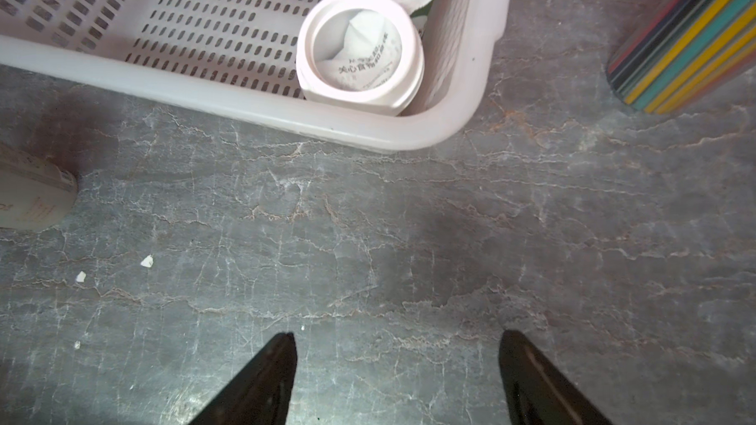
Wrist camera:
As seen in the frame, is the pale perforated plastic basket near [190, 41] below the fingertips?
No.
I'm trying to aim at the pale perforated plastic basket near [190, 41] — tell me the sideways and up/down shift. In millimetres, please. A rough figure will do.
I'd say 187mm to the left and 85mm up.
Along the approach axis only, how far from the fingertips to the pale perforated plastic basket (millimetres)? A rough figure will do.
Something like 221mm.
